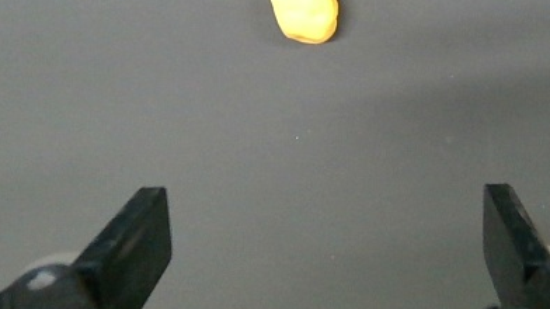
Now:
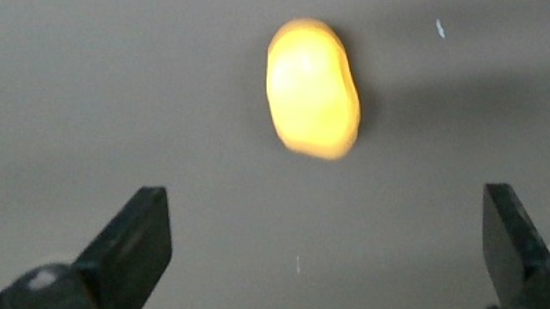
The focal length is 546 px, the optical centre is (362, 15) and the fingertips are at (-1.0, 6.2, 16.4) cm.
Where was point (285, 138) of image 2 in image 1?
[285, 31]
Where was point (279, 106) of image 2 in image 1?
[280, 6]
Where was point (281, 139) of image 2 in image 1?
[282, 32]
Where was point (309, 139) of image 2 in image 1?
[302, 32]
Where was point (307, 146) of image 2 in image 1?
[302, 38]
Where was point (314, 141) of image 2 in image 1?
[306, 33]
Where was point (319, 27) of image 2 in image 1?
out of view
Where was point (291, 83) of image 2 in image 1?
out of view
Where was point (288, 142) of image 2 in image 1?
[287, 34]
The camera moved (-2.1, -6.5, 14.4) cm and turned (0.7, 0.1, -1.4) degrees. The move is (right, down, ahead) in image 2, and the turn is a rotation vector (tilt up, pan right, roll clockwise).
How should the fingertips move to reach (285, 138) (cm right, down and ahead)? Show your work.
In image 1: (285, 31)
Lens distortion: small
Corrected for the turn = (285, 31) rotated by (-0.7, -0.1, 1.4) degrees = (284, 36)
Parallax in y = 36 - 138 = -102 px
Pixels from centre = 36 - 15 = 21 px
Depth = (focal length · move down - pixels from centre · move ahead) / parallax = (546 · (-6.5) - 21 · 14.4) / (-102) = (-3549 - 302.4) / (-102) = -3851.4 / (-102) = 37.8 cm
Right of the camera = (x - centre x) · depth / focal length = (285 - 362) · 37.8 / 546 = -5.3 cm
Down from the camera = (y - centre y) · depth / focal length = (138 - 15) · 37.8 / 546 = 8.5 cm
From the fingertips = (right, down, depth) - fingertips = (-5.3, 8.5, 37.8) - (-1.0, 6.2, 16.4) = (-4.3, 2.3, 21.4) cm
Between the fingers? no
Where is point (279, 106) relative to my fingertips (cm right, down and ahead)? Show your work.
In image 1: (280, 6)
Lens distortion: small
Corrected for the turn = (280, 6) rotated by (-0.7, -0.1, 1.4) degrees = (279, 11)
Parallax in y = 11 - 106 = -95 px
Pixels from centre = 11 - 15 = -4 px
Depth = (focal length · move down - pixels from centre · move ahead) / parallax = (546 · (-6.5) - (-4) · 14.4) / (-95) = (-3549 - (-57.6)) / (-95) = -3491.4 / (-95) = 36.8 cm
Right of the camera = (x - centre x) · depth / focal length = (279 - 362) · 36.8 / 546 = -5.6 cm
Down from the camera = (y - centre y) · depth / focal length = (106 - 15) · 36.8 / 546 = 6.1 cm
From the fingertips = (right, down, depth) - fingertips = (-5.6, 6.1, 36.8) - (-1.0, 6.2, 16.4) = (-4.6, -0.1, 20.4) cm
Between the fingers? no
